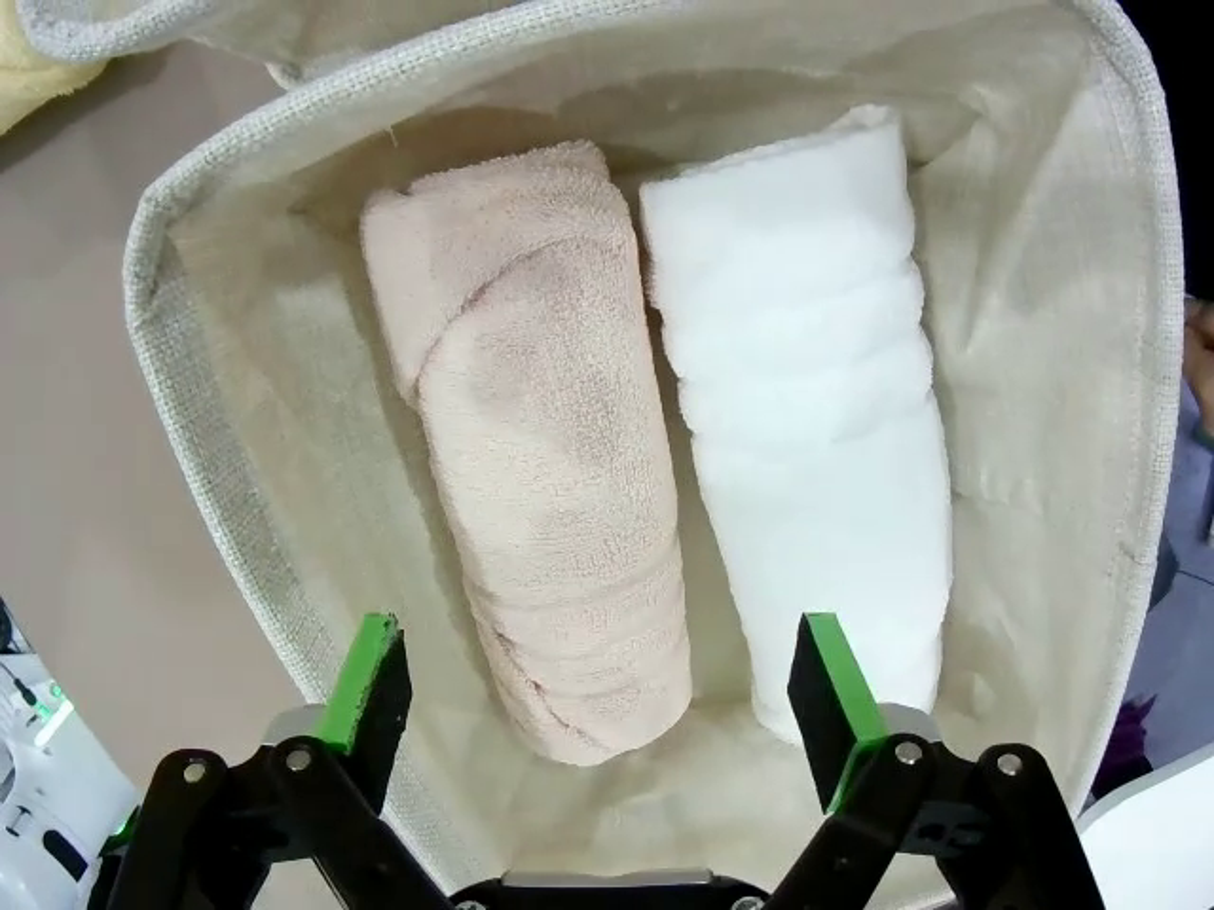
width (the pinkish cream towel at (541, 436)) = 68 millimeters
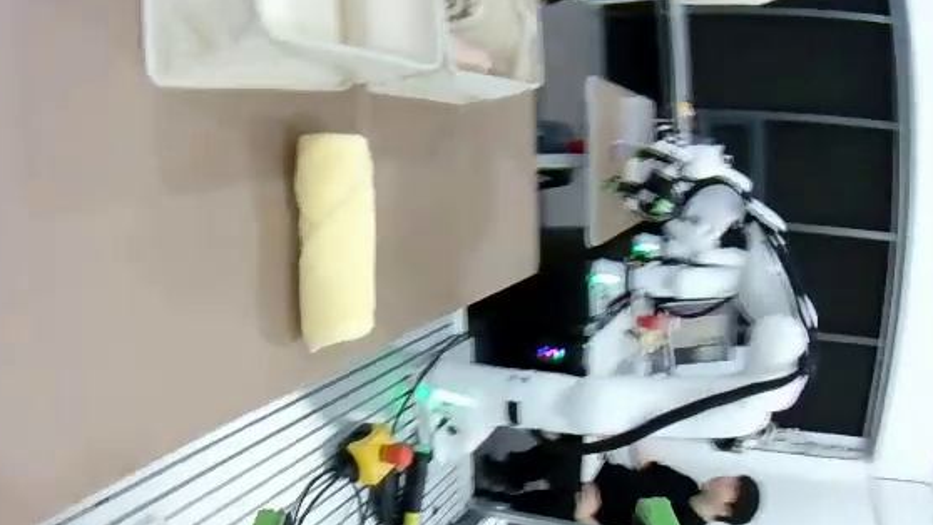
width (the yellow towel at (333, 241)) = 79 millimeters
